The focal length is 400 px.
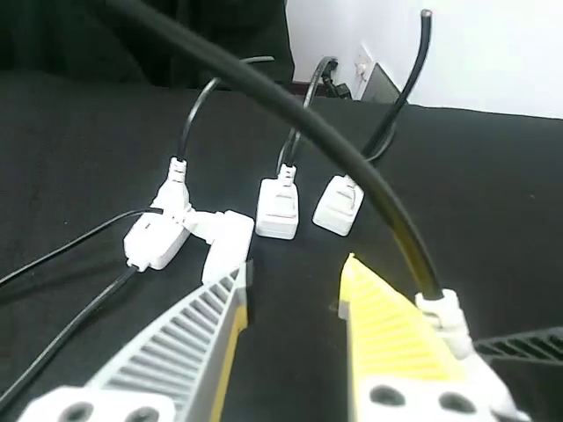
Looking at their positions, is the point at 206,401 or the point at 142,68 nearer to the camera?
the point at 206,401

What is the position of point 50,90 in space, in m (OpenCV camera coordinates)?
(-0.210, -0.109, 0.381)

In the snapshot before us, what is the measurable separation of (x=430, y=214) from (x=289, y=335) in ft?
0.596

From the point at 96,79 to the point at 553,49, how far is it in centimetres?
72.3

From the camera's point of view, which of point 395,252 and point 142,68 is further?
point 142,68

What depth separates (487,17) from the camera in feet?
2.482

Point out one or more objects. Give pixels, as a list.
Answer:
- cords (264, 83)

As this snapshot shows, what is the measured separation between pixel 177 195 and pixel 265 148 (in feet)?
0.438

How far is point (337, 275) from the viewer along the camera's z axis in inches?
11.35

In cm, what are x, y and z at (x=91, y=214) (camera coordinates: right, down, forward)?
(-12.9, 0.6, 28.6)

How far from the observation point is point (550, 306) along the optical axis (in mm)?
305

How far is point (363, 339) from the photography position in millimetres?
89

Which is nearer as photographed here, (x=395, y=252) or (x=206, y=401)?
(x=206, y=401)

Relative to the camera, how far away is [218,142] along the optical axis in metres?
0.371

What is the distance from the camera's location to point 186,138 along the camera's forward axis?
264 mm

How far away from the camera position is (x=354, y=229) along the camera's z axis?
0.324 metres

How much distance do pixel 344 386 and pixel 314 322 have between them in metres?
0.042

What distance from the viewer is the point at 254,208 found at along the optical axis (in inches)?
12.62
